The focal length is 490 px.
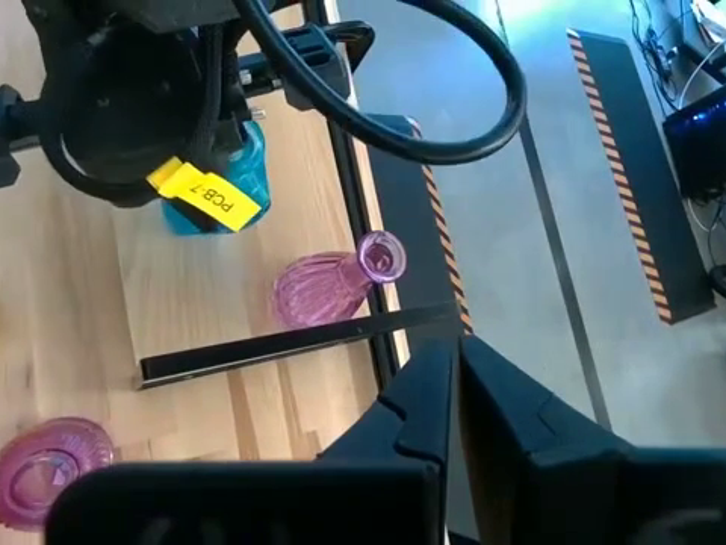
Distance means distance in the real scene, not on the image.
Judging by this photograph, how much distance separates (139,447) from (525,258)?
161.2cm

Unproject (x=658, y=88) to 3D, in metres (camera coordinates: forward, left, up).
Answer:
(2.518, -1.607, 1.000)

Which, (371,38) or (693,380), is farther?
(693,380)

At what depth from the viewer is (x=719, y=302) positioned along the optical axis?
89.83 inches

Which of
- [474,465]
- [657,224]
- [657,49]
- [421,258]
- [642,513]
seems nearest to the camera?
[642,513]

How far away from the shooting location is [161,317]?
1.264ft

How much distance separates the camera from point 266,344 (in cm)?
27.7

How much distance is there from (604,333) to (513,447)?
2.055 m

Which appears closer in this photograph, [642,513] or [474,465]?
[642,513]

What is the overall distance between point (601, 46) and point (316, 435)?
2.625m

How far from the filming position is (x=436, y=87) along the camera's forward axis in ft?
6.022

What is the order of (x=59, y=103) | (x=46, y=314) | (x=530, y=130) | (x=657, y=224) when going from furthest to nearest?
(x=657, y=224) → (x=530, y=130) → (x=46, y=314) → (x=59, y=103)

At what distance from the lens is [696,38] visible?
2.708 meters

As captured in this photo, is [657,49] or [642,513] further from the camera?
[657,49]

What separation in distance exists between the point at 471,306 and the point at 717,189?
1.599 metres

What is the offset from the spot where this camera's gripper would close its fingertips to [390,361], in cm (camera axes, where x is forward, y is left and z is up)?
(38.1, -0.9, -7.0)

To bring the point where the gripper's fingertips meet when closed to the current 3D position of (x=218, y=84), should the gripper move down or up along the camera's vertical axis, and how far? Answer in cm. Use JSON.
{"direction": "up", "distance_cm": 8.6}

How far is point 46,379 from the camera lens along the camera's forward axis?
0.384 meters

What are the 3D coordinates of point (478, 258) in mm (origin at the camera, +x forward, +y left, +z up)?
(1701, -410, 50)

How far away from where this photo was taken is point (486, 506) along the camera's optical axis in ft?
0.255

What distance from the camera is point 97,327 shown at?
40.6 centimetres

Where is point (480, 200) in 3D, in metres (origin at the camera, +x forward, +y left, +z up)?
(1.770, -0.432, 0.263)

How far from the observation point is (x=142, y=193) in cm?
19.5

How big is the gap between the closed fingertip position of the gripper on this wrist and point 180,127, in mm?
133

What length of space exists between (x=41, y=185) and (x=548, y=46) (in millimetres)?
2304

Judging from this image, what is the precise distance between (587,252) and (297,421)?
5.932 ft

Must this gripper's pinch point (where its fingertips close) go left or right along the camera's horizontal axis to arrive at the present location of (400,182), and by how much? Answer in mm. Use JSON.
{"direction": "right", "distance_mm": 106}
